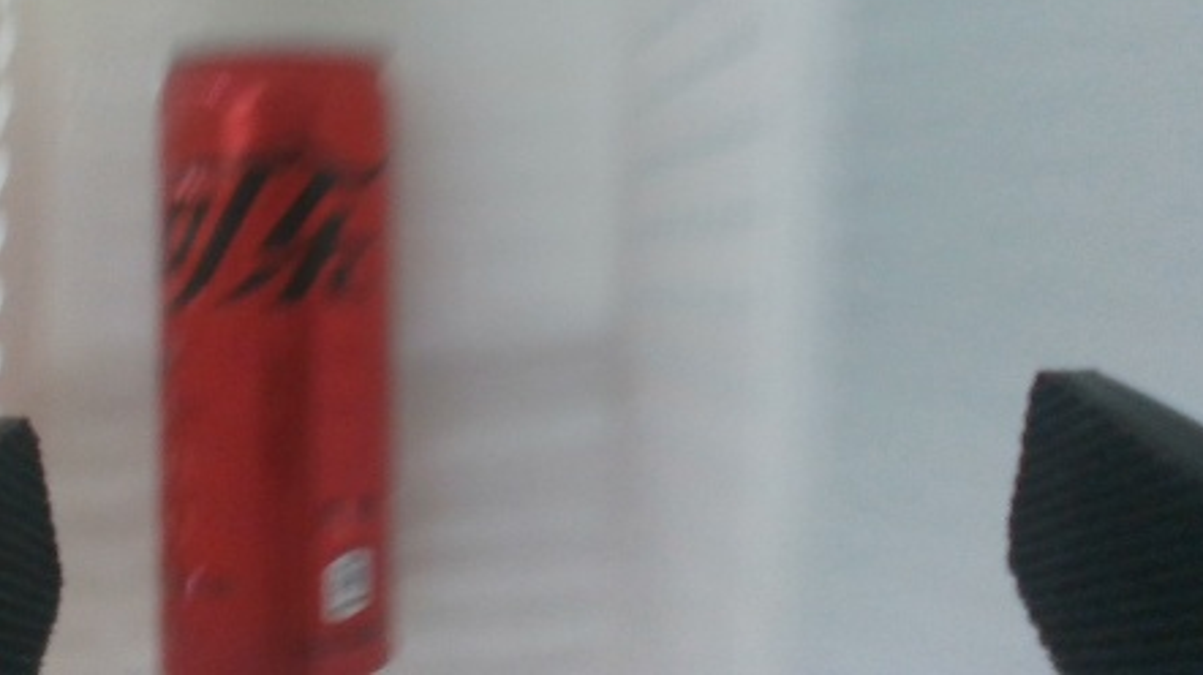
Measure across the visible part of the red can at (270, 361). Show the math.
Physical size: about 4.9 cm
Edges: (161, 361), (390, 361)
Size in the image = 390 - 161 = 229 px
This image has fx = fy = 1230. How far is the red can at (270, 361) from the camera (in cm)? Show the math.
Distance = focal length * physical size / size in the image = 1230 * 4.9 / 229 = 26.3 cm
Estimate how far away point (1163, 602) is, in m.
0.095
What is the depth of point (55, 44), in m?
0.313
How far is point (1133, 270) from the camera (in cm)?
34.2
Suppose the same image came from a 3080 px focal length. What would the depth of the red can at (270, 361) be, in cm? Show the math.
Distance = focal length * physical size / size in the image = 3080 * 4.9 / 229 = 65.9 cm
